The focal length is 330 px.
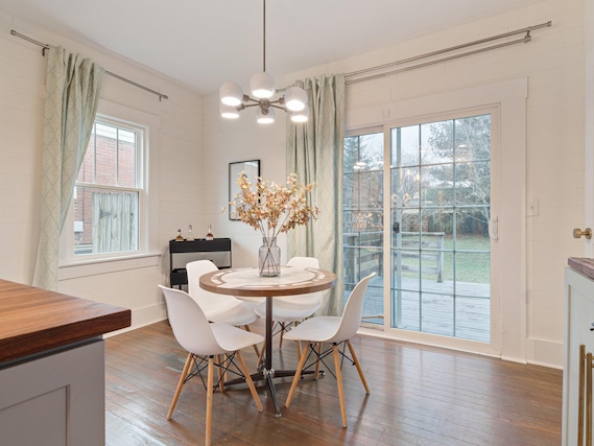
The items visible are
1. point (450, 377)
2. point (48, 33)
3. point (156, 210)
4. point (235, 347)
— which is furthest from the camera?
point (156, 210)

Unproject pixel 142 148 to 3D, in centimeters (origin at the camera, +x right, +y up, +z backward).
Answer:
(-179, 86, -388)

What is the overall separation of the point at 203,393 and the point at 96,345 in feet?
5.85

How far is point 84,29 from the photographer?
9.98ft

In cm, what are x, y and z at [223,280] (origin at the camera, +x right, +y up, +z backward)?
(-49, -39, -223)

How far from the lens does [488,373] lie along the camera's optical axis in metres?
2.49

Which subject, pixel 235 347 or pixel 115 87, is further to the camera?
pixel 115 87

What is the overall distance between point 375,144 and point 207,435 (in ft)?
9.55

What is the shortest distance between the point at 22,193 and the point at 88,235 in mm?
690

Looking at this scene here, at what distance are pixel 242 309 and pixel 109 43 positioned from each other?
9.48 ft

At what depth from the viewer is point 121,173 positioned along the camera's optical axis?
12.2 feet

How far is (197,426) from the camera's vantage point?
1889 mm

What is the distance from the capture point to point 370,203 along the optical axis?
3490 mm

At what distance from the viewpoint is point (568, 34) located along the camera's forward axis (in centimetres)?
252

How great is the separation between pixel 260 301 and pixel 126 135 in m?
2.52

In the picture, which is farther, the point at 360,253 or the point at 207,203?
the point at 207,203

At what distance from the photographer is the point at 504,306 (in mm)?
2767

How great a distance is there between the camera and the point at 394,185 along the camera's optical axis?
3.32 metres

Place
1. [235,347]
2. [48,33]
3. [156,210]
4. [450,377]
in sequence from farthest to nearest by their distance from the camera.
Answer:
[156,210] > [48,33] > [450,377] > [235,347]

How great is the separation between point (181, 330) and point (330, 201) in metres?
2.06

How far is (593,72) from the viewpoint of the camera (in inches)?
66.8

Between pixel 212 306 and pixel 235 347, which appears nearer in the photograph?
pixel 235 347

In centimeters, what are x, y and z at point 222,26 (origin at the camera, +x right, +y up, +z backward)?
(-66, 176, -298)
